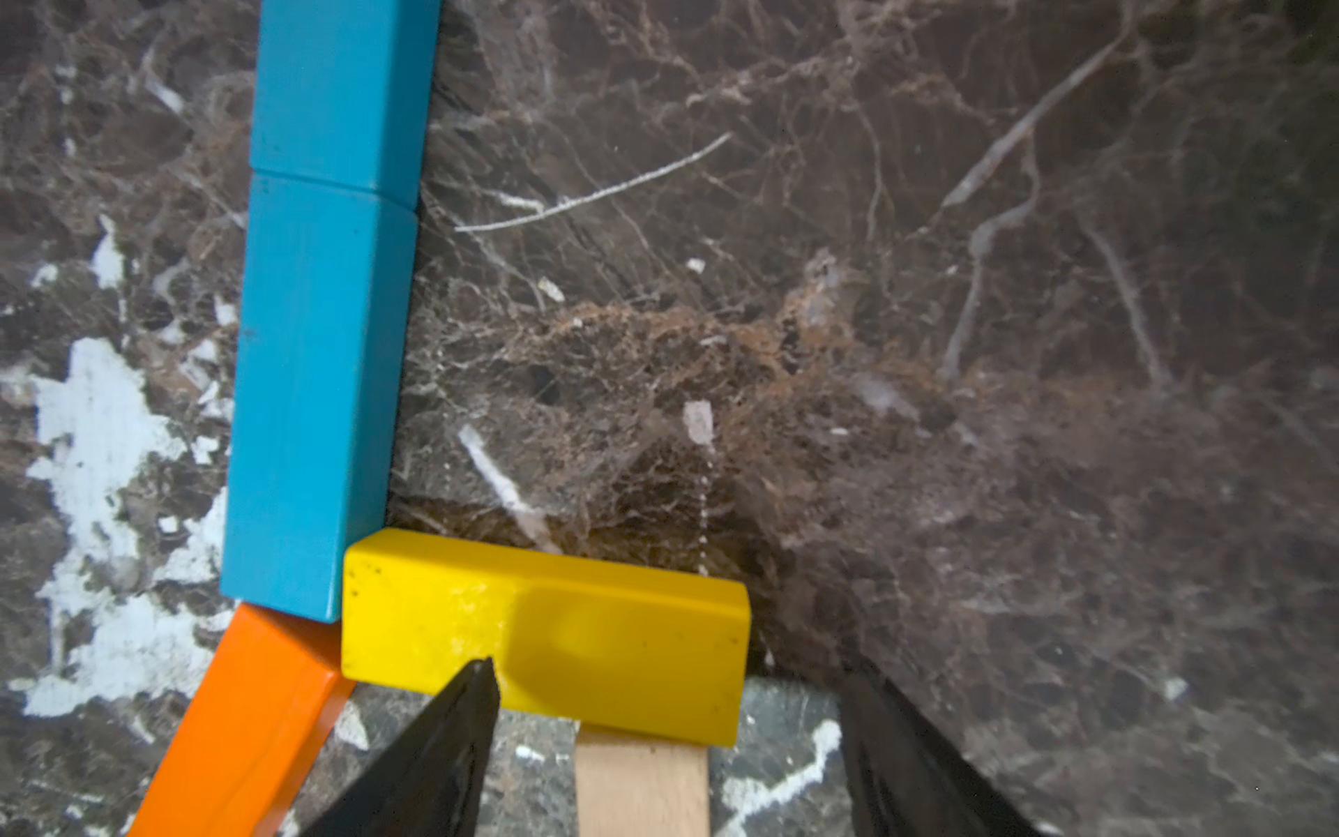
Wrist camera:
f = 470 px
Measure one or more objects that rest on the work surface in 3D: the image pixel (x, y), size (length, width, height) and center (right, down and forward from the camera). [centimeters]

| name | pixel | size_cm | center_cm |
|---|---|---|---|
| blue block | [326, 295] | [8.7, 3.1, 1.6] | [-7.9, -0.3, 10.8] |

